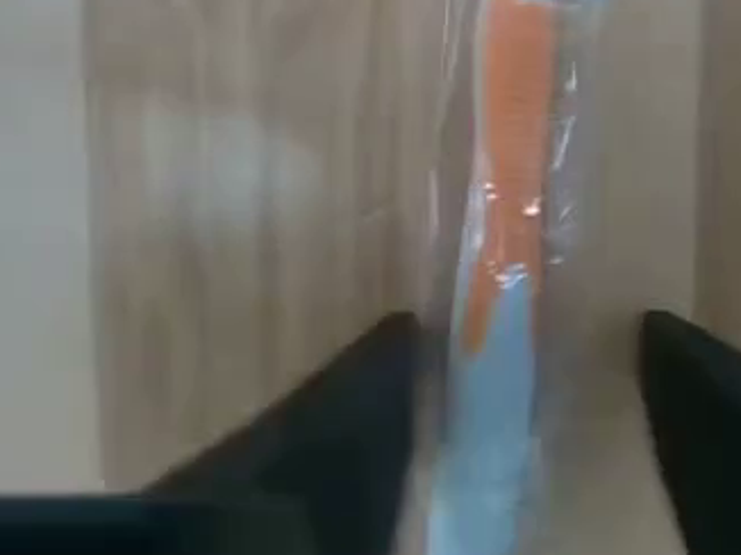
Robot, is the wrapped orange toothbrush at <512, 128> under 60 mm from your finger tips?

Yep

